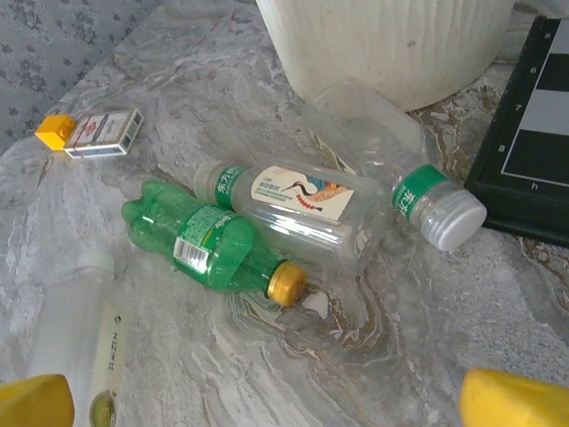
Q: If a robot mixed up left and right and fetched what it thought was the left one of the green bottle seen at [211, 242] and the white-capped bottle seen at [365, 136] in this image, which would it bring, the white-capped bottle seen at [365, 136] or the green bottle seen at [211, 242]?
A: the white-capped bottle
Q: If the white-capped bottle seen at [365, 136] is struck on the side facing away from the green bottle seen at [211, 242], which way does it get knocked from the camera's view, right or left?
A: left
